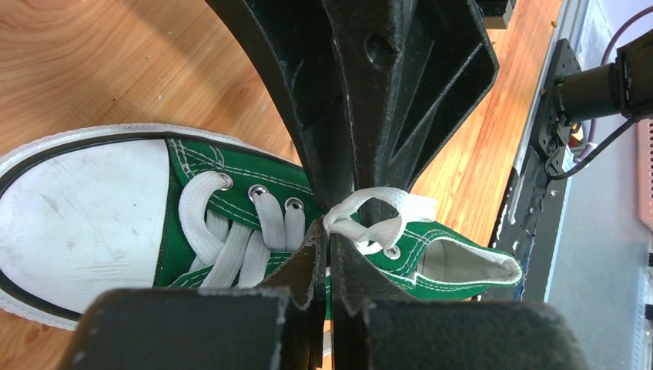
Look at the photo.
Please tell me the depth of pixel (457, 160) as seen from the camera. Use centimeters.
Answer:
about 30.9 centimeters
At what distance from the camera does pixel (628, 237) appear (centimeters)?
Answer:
about 59.8 centimeters
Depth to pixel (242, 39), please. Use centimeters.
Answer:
about 10.6 centimeters
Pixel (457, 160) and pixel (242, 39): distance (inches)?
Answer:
about 9.9 inches
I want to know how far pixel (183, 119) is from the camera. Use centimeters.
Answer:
about 17.2 centimeters
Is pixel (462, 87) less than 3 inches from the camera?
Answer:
no
